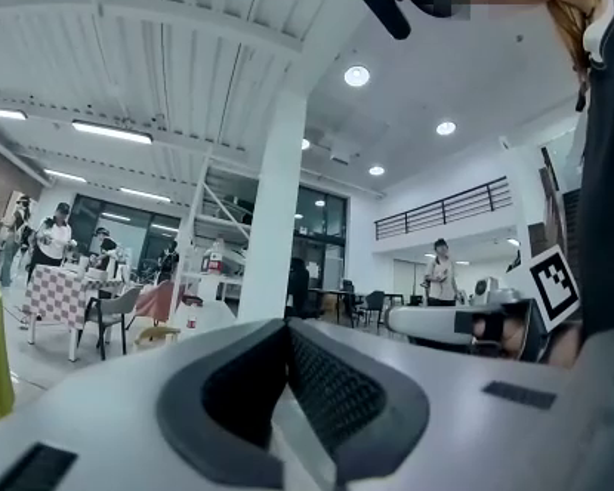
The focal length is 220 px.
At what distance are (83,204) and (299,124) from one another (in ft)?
18.611

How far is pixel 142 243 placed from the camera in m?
4.315

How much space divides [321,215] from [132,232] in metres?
5.673

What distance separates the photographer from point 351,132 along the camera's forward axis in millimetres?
5601

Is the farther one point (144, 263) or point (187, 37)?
point (144, 263)

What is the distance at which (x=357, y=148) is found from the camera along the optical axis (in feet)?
20.739

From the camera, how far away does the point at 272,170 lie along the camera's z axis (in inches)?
60.89

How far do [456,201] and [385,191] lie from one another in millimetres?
2974

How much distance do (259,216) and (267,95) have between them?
1.489 meters

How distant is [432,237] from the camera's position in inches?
260.63

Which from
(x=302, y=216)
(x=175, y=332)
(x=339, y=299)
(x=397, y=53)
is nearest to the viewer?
(x=175, y=332)

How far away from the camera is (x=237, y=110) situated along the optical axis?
2.232m

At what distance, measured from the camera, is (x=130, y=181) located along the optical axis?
3.899 metres

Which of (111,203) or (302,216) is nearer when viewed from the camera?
(111,203)

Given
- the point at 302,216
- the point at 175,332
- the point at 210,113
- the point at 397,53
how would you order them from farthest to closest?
1. the point at 302,216
2. the point at 397,53
3. the point at 210,113
4. the point at 175,332

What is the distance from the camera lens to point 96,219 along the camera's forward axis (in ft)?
12.867

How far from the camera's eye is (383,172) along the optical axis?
754.6 centimetres

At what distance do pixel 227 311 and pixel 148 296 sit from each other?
4.036ft

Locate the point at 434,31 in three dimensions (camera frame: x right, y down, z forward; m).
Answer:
(2.308, -3.470, 2.527)

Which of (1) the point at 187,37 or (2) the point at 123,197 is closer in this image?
(1) the point at 187,37

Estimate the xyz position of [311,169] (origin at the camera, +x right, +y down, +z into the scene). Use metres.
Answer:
(0.186, -2.631, 7.440)

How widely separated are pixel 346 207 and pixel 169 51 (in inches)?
286.78

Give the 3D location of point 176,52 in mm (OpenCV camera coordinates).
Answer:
(-1185, -1777, 1390)
